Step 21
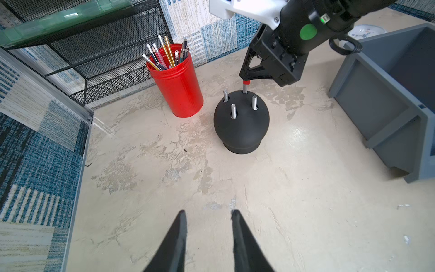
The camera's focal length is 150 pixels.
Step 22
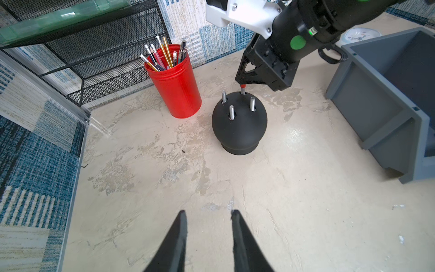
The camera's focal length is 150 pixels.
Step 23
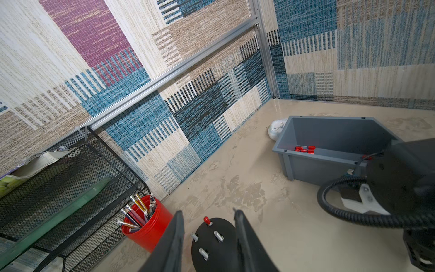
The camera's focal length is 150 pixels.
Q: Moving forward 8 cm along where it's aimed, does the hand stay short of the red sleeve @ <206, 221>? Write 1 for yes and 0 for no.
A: 1
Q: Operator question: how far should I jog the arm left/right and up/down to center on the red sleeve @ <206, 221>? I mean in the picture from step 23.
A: left: 0.9 cm, then down: 22.3 cm
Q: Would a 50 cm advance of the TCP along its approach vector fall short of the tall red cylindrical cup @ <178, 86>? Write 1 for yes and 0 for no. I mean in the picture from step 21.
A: 0
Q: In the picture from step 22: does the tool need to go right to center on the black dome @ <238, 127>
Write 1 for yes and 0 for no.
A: 1
